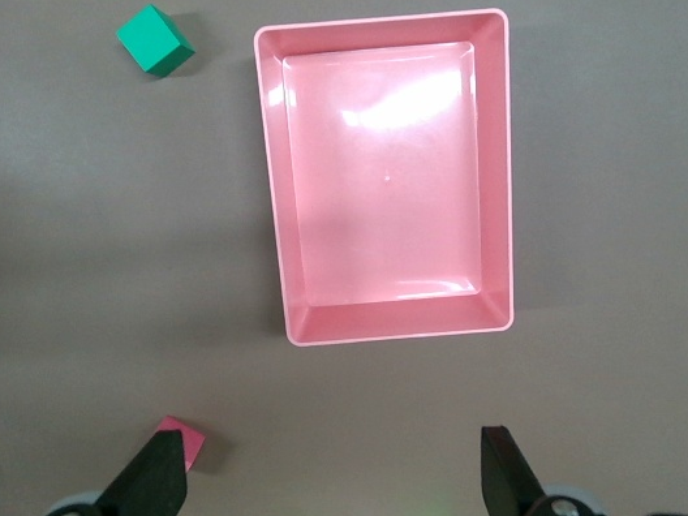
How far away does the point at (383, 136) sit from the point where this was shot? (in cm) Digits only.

58.3

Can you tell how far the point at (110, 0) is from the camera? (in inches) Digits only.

22.0

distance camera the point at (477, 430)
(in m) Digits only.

0.667

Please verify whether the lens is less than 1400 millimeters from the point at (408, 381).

Yes.

